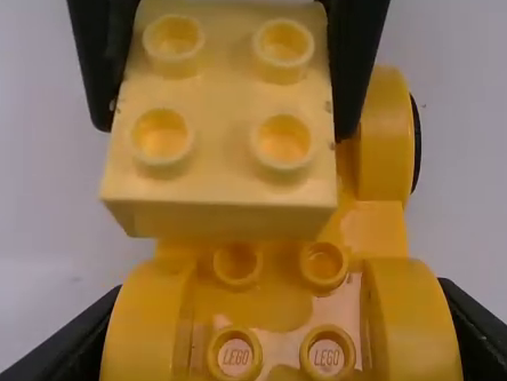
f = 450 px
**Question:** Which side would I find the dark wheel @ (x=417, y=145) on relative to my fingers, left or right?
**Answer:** right

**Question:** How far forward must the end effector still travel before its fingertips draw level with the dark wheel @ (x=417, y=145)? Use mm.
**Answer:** approximately 22 millimeters

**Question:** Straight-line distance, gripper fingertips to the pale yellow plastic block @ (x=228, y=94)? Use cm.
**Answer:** approximately 5.1 centimeters

